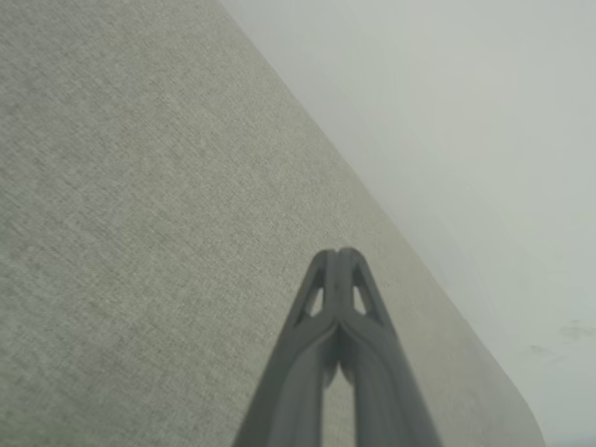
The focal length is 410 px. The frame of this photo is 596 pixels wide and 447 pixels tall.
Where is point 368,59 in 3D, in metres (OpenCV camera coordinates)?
(0.100, -0.233, 0.578)

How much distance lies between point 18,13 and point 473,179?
0.600m

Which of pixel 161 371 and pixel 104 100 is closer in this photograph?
pixel 161 371

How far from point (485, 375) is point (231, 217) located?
37.5 centimetres

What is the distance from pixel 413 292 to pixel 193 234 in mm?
251

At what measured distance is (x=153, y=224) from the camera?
20.7cm

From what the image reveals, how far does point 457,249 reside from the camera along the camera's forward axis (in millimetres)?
722

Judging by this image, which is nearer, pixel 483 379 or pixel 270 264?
pixel 270 264

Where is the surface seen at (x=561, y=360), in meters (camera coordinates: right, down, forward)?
(0.572, 0.299, 0.819)

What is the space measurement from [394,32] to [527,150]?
0.267 meters

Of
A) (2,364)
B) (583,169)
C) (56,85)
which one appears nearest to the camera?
(2,364)

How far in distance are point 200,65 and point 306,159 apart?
0.108 metres

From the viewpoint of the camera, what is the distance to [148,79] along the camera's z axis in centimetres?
24.9

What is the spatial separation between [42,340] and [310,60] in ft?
1.765

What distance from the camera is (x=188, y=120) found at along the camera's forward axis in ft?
0.848

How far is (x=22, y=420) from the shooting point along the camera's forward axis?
142 mm

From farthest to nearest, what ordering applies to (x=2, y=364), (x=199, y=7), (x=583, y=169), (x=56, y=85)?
(x=583, y=169), (x=199, y=7), (x=56, y=85), (x=2, y=364)

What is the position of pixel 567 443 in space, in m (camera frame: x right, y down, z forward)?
(0.718, 0.593, 0.993)

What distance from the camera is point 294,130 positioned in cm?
35.9

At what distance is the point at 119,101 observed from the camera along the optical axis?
0.224 m

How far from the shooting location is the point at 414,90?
1.919 feet

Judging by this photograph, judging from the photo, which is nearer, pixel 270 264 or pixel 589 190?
pixel 270 264

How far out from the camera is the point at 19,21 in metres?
0.202
